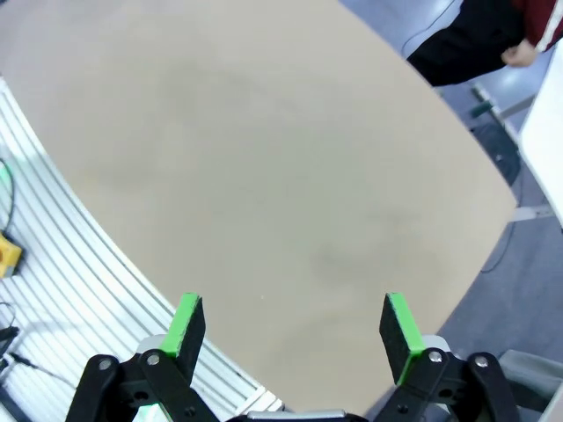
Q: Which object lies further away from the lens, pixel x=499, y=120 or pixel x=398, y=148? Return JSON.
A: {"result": "pixel x=499, y=120"}
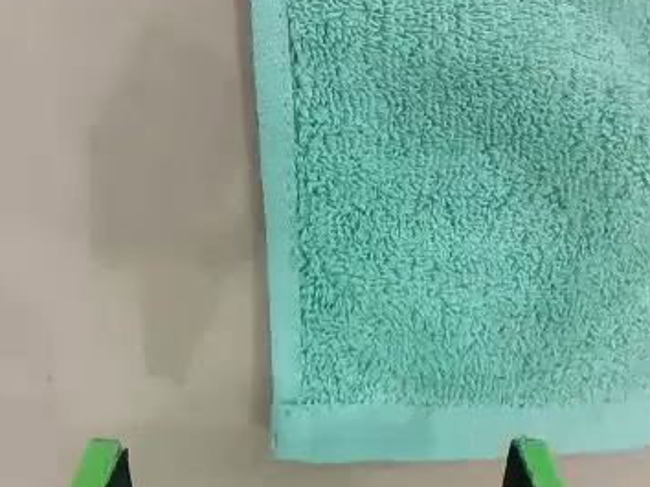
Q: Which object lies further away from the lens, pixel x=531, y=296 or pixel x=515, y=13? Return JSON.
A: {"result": "pixel x=531, y=296"}
